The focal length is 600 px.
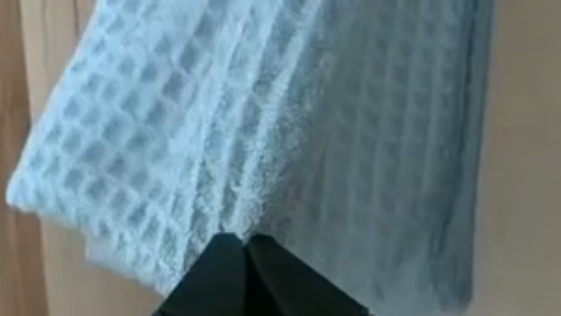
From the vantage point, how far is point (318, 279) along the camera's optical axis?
0.087m

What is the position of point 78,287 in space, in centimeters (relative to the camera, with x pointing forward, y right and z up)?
(15.9, -5.6, -3.6)

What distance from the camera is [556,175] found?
0.183 m

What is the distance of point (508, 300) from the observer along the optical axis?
0.574 ft

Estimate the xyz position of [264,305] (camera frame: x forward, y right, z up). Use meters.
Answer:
(0.083, -0.002, -0.020)

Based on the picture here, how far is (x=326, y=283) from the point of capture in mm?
85

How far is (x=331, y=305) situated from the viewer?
0.078m

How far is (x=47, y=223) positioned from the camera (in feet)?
0.529

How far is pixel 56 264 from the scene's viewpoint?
0.523ft

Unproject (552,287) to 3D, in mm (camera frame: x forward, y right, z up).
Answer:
(177, 74, -36)

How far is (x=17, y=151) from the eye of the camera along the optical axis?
16.2cm

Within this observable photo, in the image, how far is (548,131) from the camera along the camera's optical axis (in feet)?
0.606
